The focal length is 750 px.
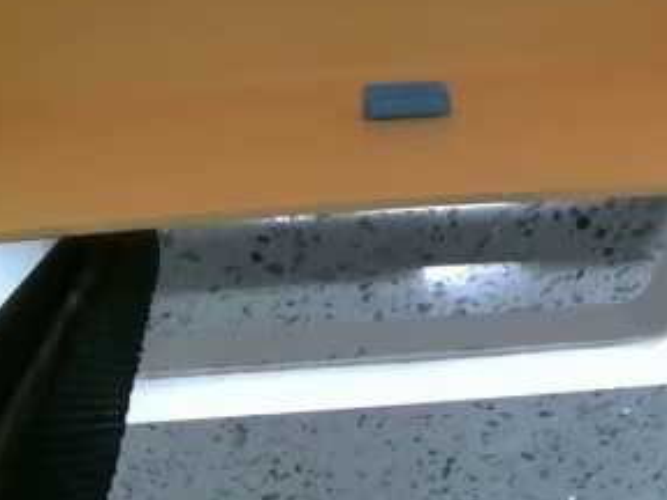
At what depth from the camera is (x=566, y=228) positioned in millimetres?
174

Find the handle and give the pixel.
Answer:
[415, 373]

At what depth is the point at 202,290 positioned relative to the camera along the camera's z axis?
0.181m

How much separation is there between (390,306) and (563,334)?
4.2 centimetres

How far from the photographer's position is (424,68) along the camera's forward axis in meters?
0.144

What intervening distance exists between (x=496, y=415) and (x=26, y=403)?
0.143m

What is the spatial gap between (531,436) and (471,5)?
0.118 m

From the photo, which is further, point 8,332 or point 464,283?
point 464,283

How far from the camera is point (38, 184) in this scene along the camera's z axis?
0.108 meters

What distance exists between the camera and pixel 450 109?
123mm

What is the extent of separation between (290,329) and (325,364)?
0.018 m

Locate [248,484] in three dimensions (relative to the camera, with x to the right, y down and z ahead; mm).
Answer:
(-23, 64, 208)

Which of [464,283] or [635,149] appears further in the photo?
[464,283]

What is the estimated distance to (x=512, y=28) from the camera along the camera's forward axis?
0.142 m

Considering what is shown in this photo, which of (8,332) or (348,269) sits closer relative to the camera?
(8,332)

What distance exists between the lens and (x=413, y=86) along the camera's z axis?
0.129 m

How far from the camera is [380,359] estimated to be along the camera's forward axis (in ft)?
0.554

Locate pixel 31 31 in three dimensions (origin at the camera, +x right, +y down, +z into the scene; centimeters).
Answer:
(-5.6, -4.1, 14.2)
